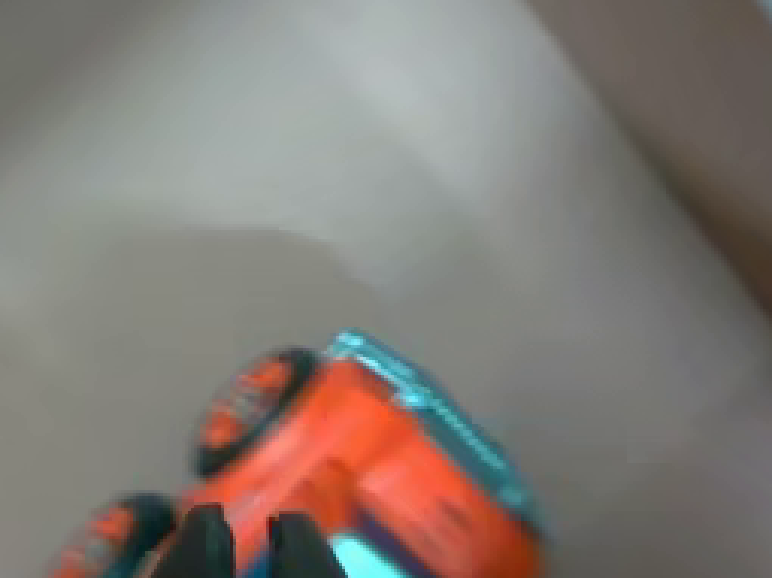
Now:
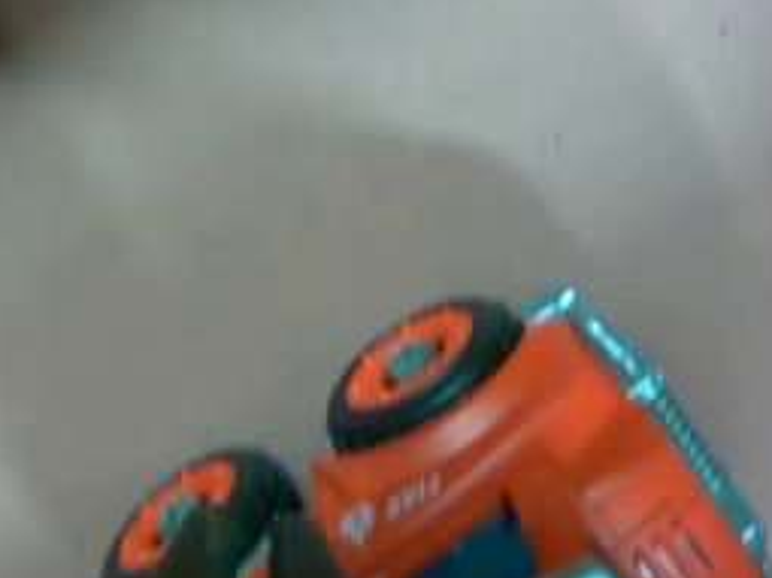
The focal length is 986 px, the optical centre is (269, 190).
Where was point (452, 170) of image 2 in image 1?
[264, 252]
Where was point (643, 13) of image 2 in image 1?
[386, 110]
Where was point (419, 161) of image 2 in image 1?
[237, 249]
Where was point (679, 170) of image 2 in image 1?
[438, 223]
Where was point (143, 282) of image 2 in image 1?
[42, 377]
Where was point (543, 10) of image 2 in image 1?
[309, 121]
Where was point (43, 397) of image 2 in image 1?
out of view
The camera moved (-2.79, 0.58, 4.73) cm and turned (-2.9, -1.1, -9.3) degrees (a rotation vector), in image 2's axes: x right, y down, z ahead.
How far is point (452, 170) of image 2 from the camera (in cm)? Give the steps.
In image 1: (264, 252)
Lens distortion: small
Corrected for the turn = (264, 252) rotated by (2.9, 1.1, 9.3) degrees = (277, 202)
Disparity in x = 277 - 452 = -175 px
Pixels from centre = 277 - 269 = 8 px
Depth = (focal length * move right - pixels from centre * move ahead) / disparity = (986 * (-2.79) - 8 * 4.73) / (-175) = (-2750.94 - 37.84) / (-175) = -2788.78 / (-175) = 15.9 cm
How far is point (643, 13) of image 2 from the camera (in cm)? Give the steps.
In image 1: (386, 110)
Lens distortion: small
Corrected for the turn = (386, 110) rotated by (2.9, 1.1, 9.3) degrees = (421, 81)
Disparity in x = 421 - 643 = -222 px
Pixels from centre = 421 - 269 = 152 px
Depth = (focal length * move right - pixels from centre * move ahead) / disparity = (986 * (-2.79) - 152 * 4.73) / (-222) = (-2750.94 - 718.96) / (-222) = -3469.9 / (-222) = 15.6 cm
